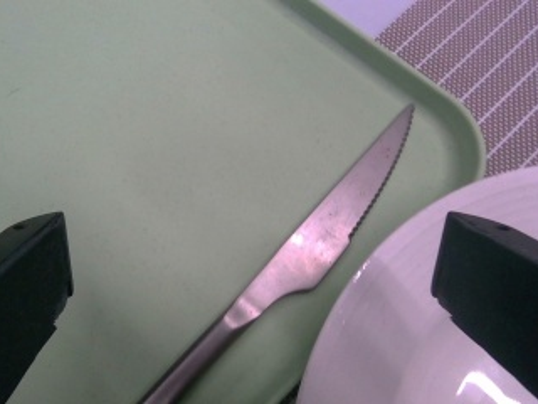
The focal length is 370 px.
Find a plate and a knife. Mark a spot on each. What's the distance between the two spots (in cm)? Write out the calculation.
Plate: pixel (394, 356), depth: about 11.9 cm
Knife: pixel (295, 271), depth: about 15.3 cm
Offset across the image: about 3.3 cm
Depth offset = 15.3 - 11.9 = 3.4 cm
Straight-line distance = sqrt(offset across the image^2 + depth offset^2) = sqrt(3.3^2 + 3.4^2) = 4.7 cm
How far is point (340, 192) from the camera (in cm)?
16.1
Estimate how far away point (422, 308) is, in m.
0.121
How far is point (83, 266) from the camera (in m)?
0.164
